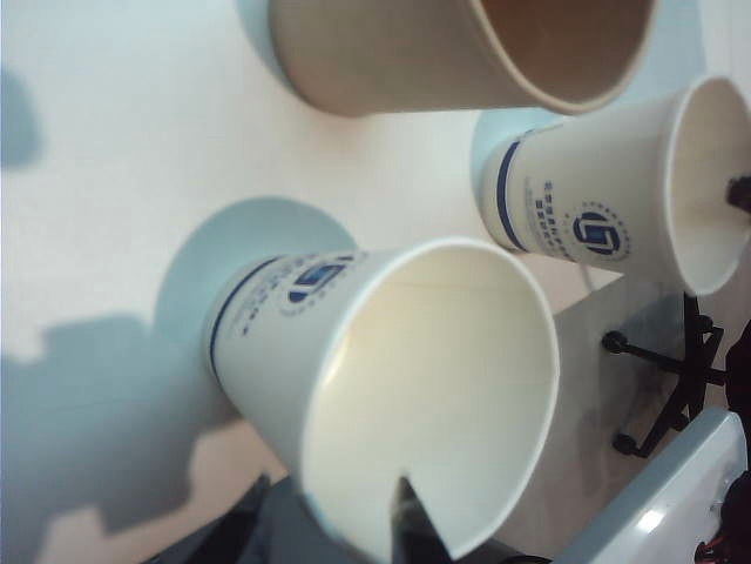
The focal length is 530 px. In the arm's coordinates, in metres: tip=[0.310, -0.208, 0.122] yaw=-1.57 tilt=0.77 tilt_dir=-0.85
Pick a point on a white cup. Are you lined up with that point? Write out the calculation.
White cup: at (614, 188)
Spot straight below the gripper: (288, 465)
Gap right in the image ≈ 0.117 m
Gap up in the image ≈ 0.069 m
Image right, in the arm's axes = (cos(yaw), sin(yaw)) = (cos(-1.57), sin(-1.57)) = (0.001, -1.000)
Image up, in the arm's axes = (-sin(yaw), cos(yaw)) = (1.000, 0.001)
Move = gap right × image right + gap up × image up = 0.117 × (0.001, -1.000) + 0.069 × (1.000, 0.001) = (0.069, -0.117) m
New position = tip + move = (0.310, -0.208) + (0.069, -0.117) = (0.379, -0.325) m
Length of the move = √(0.069² + (-0.117)²) = 0.136 m
Lined up (within 0.02 m)? 0.136 ≥ 0.02, so no
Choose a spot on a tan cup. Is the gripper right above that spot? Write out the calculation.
Tan cup: at (358, 58)
Spot straight below the gripper: (288, 465)
Gap right in the image ≈ 0.028 m
Gap up in the image ≈ 0.096 m
Image right, in the arm's axes = (cos(yaw), sin(yaw)) = (cos(-1.57), sin(-1.57)) = (0.001, -1.000)
Image up, in the arm's axes = (-sin(yaw), cos(yaw)) = (1.000, 0.001)
Move = gap right × image right + gap up × image up = 0.028 × (0.001, -1.000) + 0.096 × (1.000, 0.001) = (0.096, -0.028) m
New position = tip + move = (0.310, -0.208) + (0.096, -0.028) = (0.406, -0.236) m
Length of the move = √(0.096² + (-0.028)²) = 0.100 m
Lined up (within 0.02 m)? 0.100 ≥ 0.02, so no
